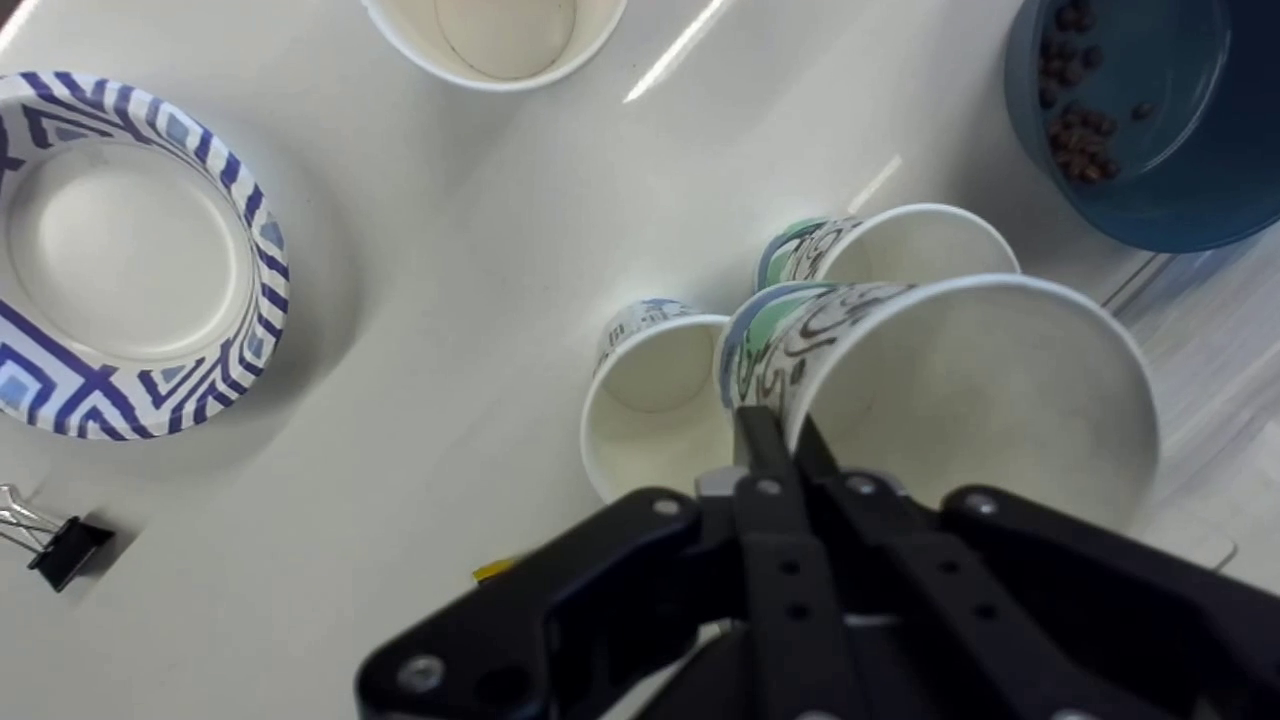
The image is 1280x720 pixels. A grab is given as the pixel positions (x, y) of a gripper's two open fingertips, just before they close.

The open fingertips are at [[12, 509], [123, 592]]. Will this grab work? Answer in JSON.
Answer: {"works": true}

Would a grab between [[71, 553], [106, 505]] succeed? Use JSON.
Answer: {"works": false, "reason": "finger_hits_object"}

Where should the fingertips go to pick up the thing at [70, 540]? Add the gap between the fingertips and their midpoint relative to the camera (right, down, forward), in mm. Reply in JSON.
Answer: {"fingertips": [[36, 520], [114, 568]], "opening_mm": 42, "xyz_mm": [-282, 89, 364]}

